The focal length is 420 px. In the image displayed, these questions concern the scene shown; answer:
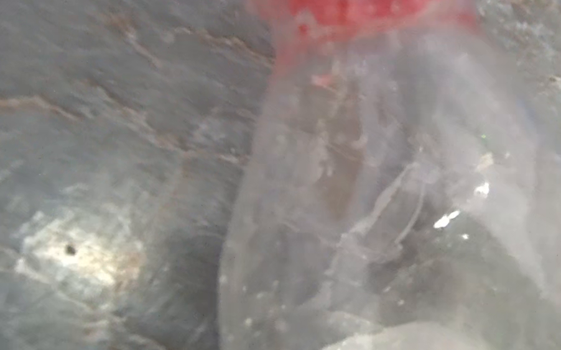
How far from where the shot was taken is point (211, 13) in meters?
0.095

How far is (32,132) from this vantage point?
97mm

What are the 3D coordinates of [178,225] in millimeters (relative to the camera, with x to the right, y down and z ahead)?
(-20, 10, 101)

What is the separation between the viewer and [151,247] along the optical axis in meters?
0.102

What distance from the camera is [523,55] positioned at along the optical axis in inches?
3.89

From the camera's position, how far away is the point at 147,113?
0.097 metres

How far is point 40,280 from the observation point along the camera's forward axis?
0.102 meters

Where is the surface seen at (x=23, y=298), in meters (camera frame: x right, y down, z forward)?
(-0.048, 0.023, 0.102)

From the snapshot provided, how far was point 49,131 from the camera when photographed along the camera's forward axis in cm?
9.7

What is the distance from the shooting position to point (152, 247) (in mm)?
102

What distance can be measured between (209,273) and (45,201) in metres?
0.033

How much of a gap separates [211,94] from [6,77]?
0.034m

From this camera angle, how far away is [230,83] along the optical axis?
9.7cm

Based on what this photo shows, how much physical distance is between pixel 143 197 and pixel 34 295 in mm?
27

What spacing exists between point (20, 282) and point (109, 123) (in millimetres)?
34

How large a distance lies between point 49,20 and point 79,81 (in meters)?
0.011

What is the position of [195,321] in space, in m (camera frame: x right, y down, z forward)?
(-0.018, 0.031, 0.105)
